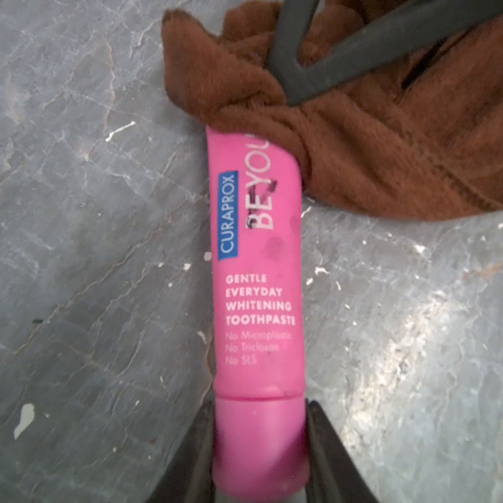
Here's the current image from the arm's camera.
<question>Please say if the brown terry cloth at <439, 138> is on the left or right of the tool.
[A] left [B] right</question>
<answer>[B]</answer>
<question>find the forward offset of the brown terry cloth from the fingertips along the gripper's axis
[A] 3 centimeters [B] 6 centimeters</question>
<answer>[B]</answer>
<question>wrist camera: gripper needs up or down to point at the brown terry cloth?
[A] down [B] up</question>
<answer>[B]</answer>
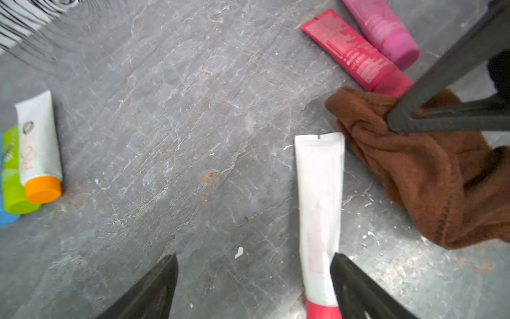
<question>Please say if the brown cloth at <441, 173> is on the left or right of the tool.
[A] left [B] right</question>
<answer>[B]</answer>
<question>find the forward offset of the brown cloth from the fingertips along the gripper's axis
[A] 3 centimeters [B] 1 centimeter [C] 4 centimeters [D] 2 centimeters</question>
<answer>[C]</answer>
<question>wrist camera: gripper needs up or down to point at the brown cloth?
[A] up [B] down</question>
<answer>[A]</answer>
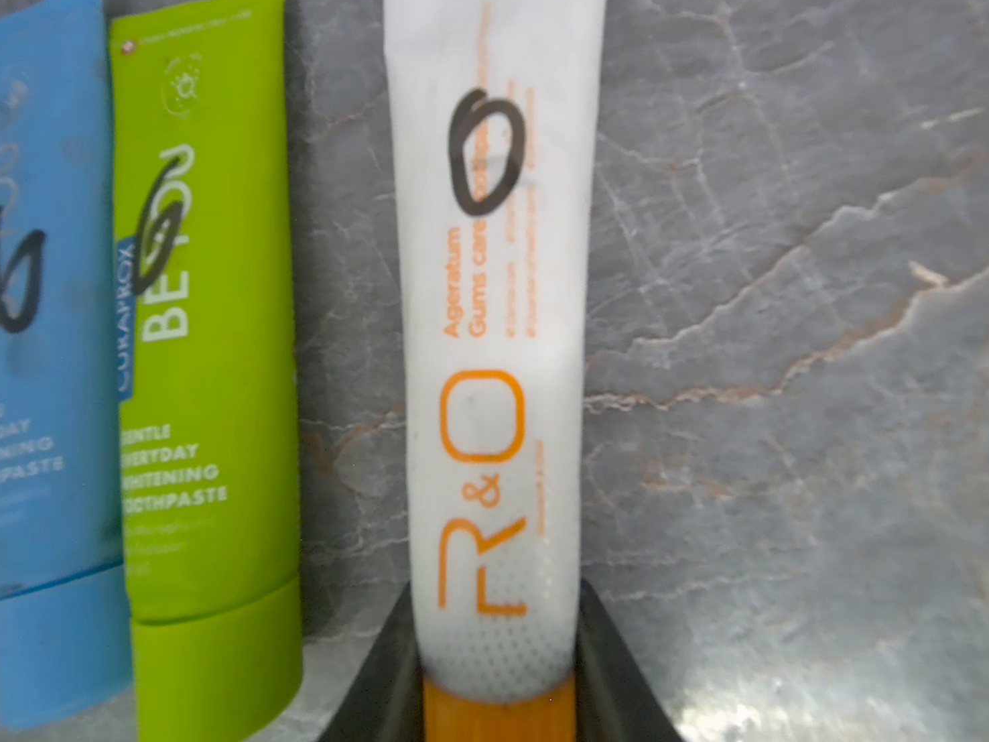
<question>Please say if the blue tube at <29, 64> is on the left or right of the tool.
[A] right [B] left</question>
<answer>[B]</answer>
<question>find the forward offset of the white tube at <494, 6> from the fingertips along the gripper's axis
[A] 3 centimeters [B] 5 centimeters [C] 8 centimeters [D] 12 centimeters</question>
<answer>[A]</answer>
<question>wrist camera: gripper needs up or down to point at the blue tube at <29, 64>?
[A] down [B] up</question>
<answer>[B]</answer>
